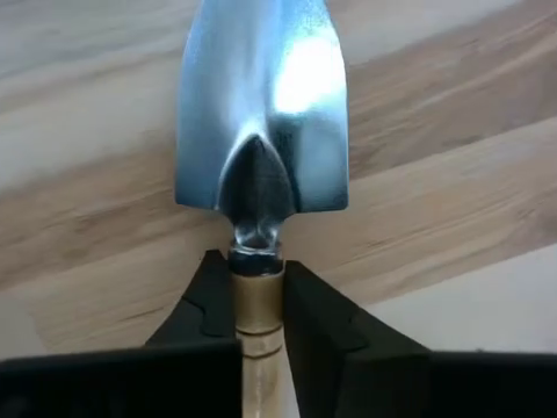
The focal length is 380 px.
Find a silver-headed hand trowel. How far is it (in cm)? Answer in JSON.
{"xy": [262, 145], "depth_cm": 9.6}
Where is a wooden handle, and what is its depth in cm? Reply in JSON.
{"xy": [257, 290], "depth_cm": 8.2}
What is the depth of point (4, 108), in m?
0.105
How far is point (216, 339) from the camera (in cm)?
6.2
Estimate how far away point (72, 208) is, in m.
0.113
